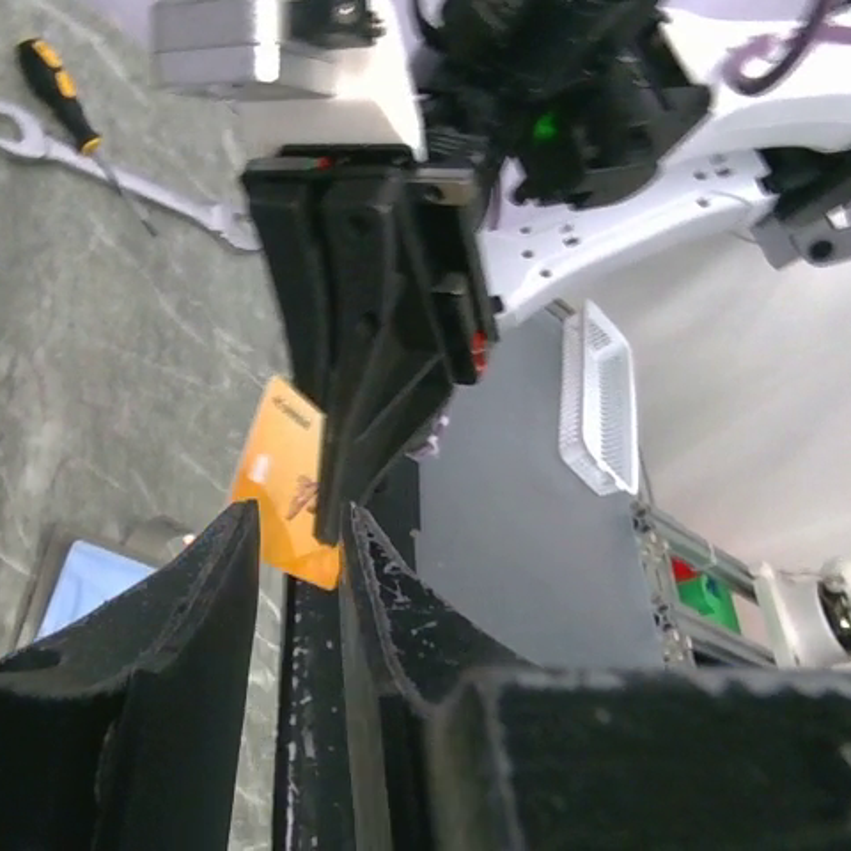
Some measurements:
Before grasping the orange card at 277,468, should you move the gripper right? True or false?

False.

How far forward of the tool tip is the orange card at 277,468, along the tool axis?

It's 62 mm.

